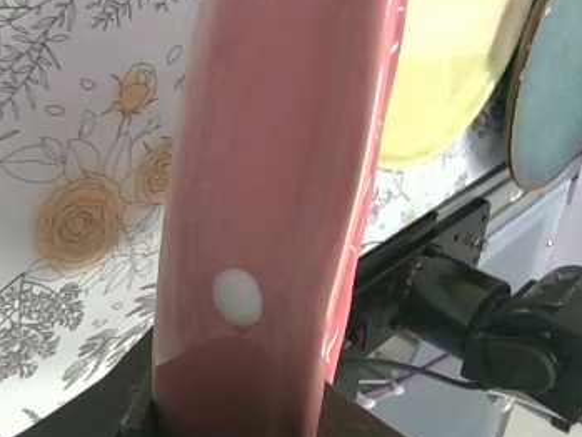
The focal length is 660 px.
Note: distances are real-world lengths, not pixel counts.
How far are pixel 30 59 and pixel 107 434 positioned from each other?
16.3 centimetres

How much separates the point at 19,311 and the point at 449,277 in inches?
11.91

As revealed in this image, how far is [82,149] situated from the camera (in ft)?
0.777

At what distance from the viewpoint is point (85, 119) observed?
234 millimetres

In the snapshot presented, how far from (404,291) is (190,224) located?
0.404 m

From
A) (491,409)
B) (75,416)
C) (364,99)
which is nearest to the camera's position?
(364,99)

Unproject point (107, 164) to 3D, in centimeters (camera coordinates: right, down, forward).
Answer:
(-7.1, -2.1, 24.8)

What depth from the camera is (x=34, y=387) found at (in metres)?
0.258

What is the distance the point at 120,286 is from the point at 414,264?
24.6 centimetres

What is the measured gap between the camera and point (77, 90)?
0.746 feet

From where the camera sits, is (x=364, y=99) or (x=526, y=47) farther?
(x=526, y=47)

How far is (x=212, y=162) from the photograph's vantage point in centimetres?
7.2

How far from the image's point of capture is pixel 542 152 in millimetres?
538

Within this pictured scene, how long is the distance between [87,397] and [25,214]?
0.149 m

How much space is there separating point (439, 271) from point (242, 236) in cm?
40.6

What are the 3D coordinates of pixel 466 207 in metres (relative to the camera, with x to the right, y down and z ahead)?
(0.133, -0.007, 0.518)

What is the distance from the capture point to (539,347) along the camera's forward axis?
390 mm

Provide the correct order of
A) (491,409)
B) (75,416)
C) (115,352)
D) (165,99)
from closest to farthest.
1. (75,416)
2. (165,99)
3. (115,352)
4. (491,409)

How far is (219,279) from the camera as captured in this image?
7.2 centimetres

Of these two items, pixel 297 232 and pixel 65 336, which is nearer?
pixel 297 232

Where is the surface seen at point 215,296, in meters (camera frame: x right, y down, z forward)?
(-0.008, 0.009, 0.073)

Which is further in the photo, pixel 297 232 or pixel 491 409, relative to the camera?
pixel 491 409

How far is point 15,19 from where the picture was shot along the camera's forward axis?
0.202m
